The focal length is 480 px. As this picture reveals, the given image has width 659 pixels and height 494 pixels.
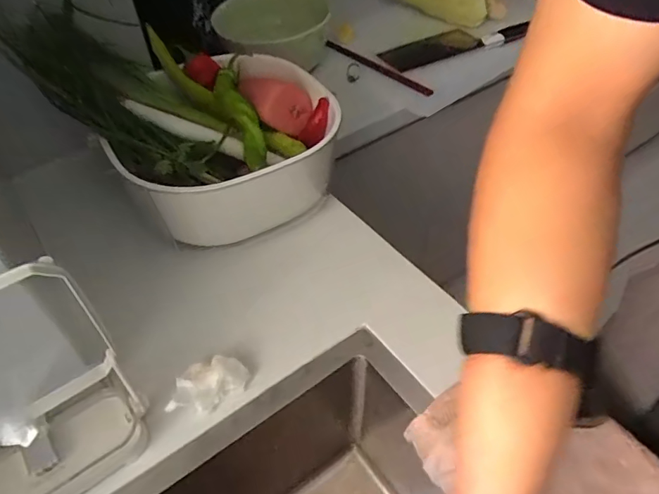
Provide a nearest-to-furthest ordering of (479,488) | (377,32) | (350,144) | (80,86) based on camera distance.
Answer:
(479,488)
(80,86)
(350,144)
(377,32)

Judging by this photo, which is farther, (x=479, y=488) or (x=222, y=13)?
(x=222, y=13)

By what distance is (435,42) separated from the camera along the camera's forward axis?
87.5cm

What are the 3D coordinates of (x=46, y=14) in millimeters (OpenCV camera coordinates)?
(-261, -215, 440)

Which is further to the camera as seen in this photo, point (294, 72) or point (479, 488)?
point (294, 72)

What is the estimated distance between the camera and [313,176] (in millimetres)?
516

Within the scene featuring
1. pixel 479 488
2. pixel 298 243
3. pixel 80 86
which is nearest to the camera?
pixel 479 488

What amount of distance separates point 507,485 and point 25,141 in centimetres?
60.6

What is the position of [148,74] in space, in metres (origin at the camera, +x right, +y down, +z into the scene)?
(-0.201, -0.191, 0.529)

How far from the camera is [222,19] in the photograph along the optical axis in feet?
2.61

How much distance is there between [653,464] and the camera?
381 millimetres

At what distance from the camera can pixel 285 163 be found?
0.47 m

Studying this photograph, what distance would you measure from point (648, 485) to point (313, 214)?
39.6 cm

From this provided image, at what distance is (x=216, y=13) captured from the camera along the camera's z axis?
0.78 meters

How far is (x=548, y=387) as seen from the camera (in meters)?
0.24

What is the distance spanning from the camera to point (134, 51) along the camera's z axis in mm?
528

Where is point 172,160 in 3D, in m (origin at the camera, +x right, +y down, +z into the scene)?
(-0.158, -0.087, 0.482)

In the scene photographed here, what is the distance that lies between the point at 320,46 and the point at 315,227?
1.317ft

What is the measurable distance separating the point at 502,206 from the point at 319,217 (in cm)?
31.0

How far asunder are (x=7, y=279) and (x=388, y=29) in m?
0.79

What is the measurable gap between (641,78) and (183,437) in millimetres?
398

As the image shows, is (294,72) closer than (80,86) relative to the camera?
No

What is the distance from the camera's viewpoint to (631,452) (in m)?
0.39
